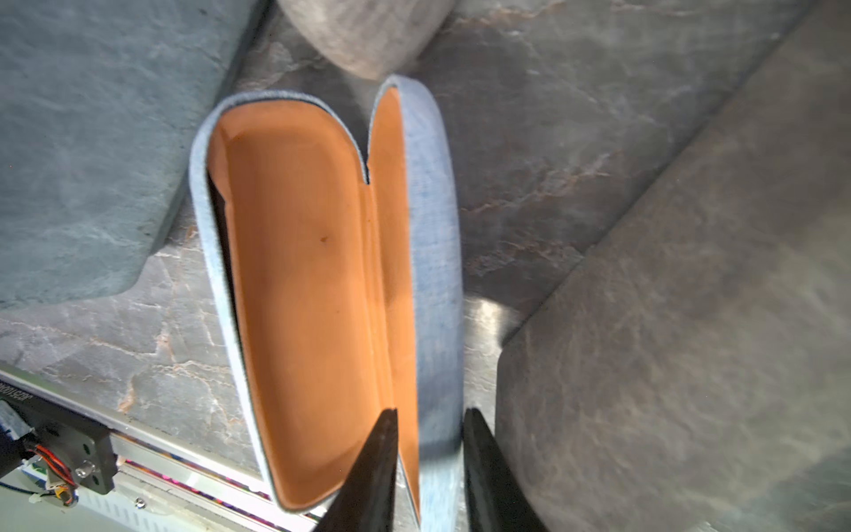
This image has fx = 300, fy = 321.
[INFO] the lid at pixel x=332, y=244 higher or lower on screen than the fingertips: Higher.
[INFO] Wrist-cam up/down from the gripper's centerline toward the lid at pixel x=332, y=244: Up.
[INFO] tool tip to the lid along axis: 4.4 cm.
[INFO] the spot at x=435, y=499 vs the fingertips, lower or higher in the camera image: Lower.
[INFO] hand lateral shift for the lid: Left by 3.8 cm.
